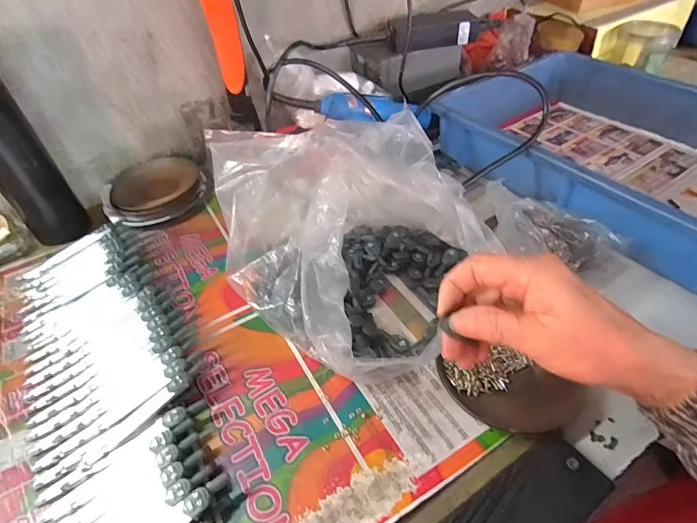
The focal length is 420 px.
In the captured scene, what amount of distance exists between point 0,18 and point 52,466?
1.498ft

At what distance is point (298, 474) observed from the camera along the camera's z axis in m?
0.310

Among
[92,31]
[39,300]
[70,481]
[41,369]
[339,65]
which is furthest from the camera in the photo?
[339,65]

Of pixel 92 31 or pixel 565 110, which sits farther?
pixel 565 110

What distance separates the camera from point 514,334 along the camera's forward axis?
24.6cm

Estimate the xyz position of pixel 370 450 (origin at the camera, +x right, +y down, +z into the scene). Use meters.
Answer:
(0.017, 0.143, 0.316)

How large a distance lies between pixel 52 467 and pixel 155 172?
0.389 meters

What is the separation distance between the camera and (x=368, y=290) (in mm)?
417

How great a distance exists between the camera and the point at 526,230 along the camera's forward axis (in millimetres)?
470

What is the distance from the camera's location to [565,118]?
0.665m

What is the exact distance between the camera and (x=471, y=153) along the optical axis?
55.4 centimetres

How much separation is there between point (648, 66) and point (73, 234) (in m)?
0.914

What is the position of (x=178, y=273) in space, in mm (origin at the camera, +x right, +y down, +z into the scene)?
(-192, 13, 473)

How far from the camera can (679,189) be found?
0.518 meters

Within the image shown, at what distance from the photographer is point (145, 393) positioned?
344mm

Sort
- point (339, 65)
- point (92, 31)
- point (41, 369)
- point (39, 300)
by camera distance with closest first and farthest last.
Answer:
point (41, 369) → point (39, 300) → point (92, 31) → point (339, 65)

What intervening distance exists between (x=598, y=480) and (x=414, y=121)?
385 millimetres

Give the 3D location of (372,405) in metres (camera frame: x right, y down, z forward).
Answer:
(0.020, 0.118, 0.343)

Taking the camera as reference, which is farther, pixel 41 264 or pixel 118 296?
pixel 41 264

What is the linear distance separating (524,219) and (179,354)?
38.8cm

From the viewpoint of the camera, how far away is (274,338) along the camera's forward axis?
1.303ft

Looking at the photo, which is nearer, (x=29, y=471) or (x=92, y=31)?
(x=29, y=471)

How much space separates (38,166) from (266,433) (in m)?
0.402
